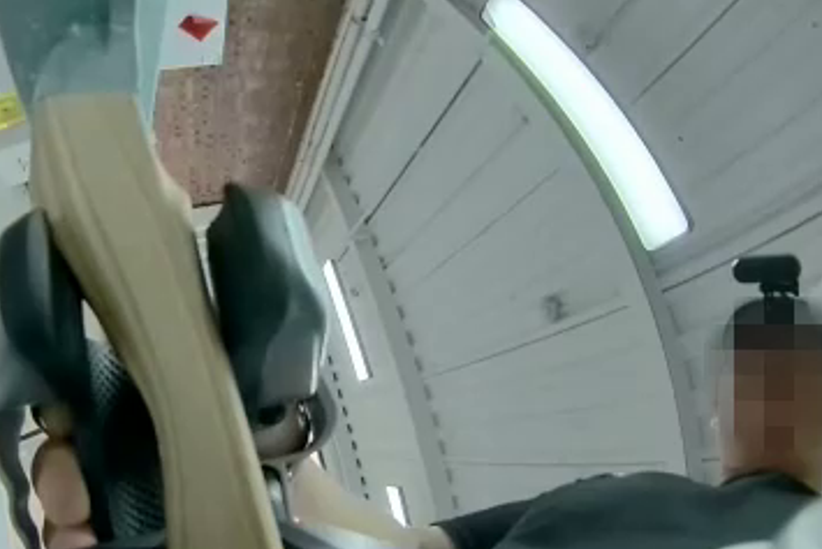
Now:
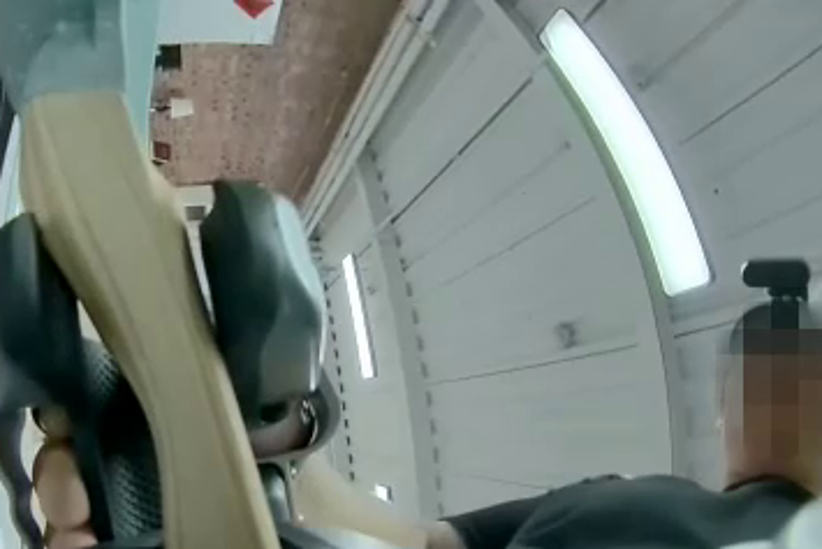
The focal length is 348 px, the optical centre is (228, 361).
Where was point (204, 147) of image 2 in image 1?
[172, 173]
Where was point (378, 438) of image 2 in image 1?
[381, 438]
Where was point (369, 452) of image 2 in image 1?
[374, 453]
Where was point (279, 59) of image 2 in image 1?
[232, 77]
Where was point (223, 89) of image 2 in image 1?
[183, 114]
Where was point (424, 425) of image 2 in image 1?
[426, 419]
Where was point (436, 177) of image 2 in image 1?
[402, 172]
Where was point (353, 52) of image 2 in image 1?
[304, 61]
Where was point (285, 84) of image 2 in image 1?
[243, 101]
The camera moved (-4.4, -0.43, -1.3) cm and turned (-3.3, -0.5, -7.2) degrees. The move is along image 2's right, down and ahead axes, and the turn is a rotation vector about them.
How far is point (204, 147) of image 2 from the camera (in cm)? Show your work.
Same point in image 1: (172, 173)
Lens distortion: too large to triangulate
Depth ≈ 296.8 cm
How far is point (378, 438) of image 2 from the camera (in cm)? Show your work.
Same point in image 1: (381, 438)
Lens distortion: too large to triangulate
Depth ≈ 329.2 cm
